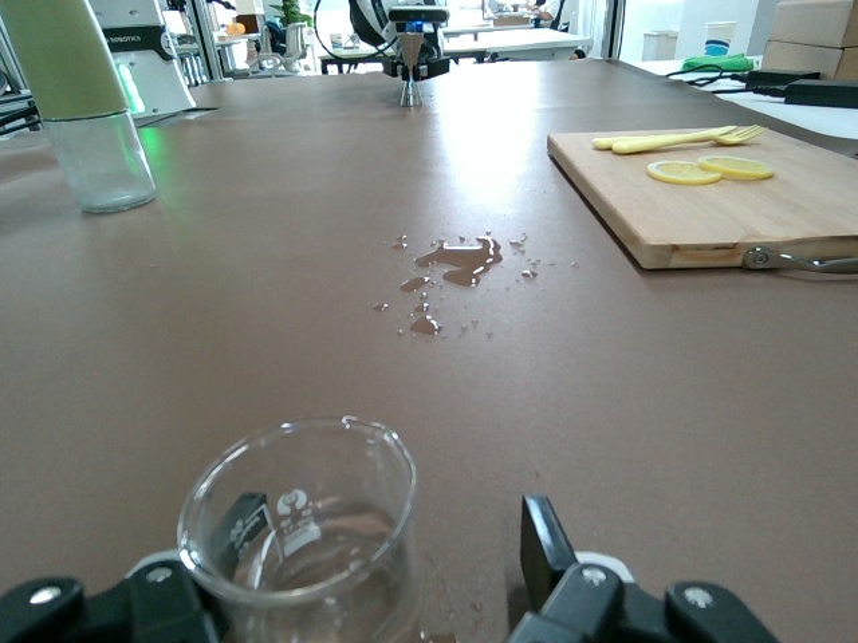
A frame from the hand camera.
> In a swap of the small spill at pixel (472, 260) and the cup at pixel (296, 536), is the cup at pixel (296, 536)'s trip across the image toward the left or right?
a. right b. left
a
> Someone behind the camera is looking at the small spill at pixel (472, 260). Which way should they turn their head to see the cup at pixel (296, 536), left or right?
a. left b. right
a
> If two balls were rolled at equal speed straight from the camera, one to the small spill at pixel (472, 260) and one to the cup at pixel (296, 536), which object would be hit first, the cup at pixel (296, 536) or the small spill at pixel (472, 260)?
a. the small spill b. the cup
b
